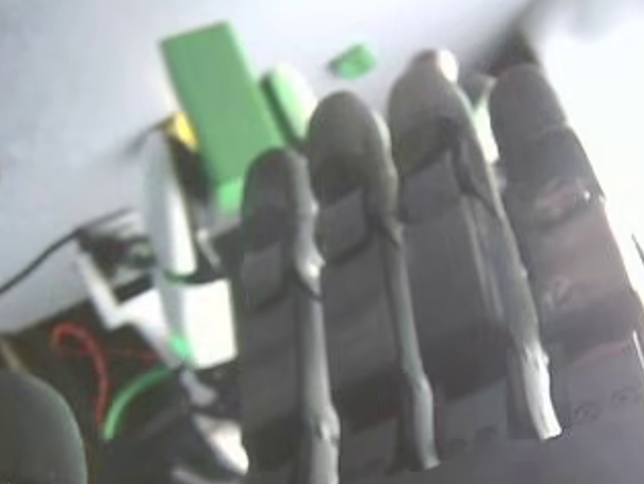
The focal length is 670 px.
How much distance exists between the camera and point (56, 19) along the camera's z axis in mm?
301

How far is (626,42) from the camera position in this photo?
55.4 cm

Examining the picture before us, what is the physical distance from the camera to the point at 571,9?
57.9cm

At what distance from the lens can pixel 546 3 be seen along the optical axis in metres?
0.593
